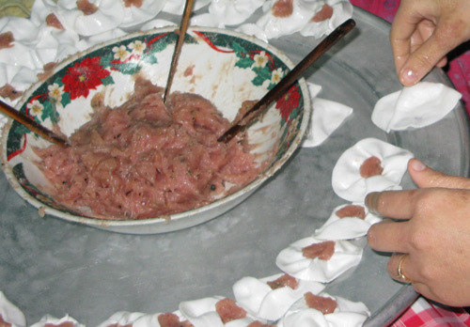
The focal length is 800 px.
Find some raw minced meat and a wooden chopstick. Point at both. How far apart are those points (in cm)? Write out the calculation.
Raw minced meat: at (148, 157), depth ≈ 58.8 cm
Wooden chopstick: at (287, 81), depth ≈ 57.4 cm
Gap in the image plane ≈ 11.5 cm
Depth gap = 58.8 - 57.4 = 1.4 cm
Total distance = sqrt(gap in the image plane^2 + depth gap^2) = sqrt(11.5^2 + 1.4^2) = 11.6 cm
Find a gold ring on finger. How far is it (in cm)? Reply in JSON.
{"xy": [401, 270], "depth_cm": 51.6}
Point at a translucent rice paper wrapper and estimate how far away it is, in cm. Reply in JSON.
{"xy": [270, 297], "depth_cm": 52.9}
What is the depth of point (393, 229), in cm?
52.1
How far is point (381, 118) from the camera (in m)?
0.624
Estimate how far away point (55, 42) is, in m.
0.713
